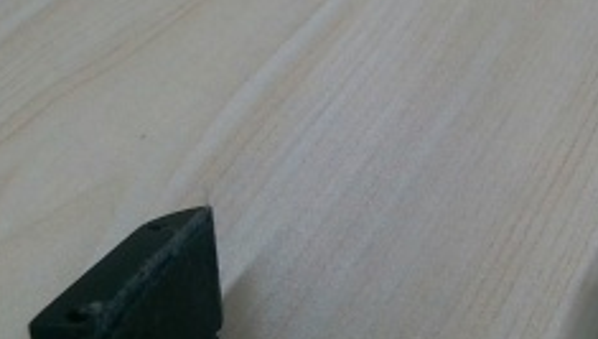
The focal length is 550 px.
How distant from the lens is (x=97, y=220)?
4.74 inches

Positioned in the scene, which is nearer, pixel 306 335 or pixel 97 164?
pixel 306 335

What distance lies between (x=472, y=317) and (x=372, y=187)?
34mm

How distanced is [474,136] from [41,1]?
0.382 feet

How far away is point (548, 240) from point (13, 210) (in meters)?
0.11

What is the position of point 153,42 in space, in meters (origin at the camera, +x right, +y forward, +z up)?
(-0.035, 0.145, 0.031)

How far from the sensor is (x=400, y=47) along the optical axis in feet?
0.44

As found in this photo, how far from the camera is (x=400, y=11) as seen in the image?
14.1 centimetres

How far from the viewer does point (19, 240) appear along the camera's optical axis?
12.0 cm

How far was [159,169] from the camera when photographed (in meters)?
0.12

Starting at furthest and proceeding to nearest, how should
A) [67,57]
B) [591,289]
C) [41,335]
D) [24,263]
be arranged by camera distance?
[67,57] > [24,263] > [591,289] > [41,335]

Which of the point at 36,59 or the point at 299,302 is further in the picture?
the point at 36,59

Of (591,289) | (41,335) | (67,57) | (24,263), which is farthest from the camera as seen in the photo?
(67,57)

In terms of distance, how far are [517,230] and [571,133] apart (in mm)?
28

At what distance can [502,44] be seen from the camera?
0.430 ft

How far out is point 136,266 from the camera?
73 millimetres

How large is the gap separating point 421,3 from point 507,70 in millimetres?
30

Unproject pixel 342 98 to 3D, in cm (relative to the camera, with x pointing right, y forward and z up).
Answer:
(1.0, 12.8, 1.6)

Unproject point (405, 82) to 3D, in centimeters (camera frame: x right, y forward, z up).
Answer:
(2.5, 12.9, 2.0)

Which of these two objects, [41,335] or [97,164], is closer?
[41,335]

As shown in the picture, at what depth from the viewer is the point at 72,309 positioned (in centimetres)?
6.6

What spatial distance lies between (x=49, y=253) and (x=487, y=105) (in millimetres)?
97

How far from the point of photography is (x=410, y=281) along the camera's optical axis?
10.3 cm
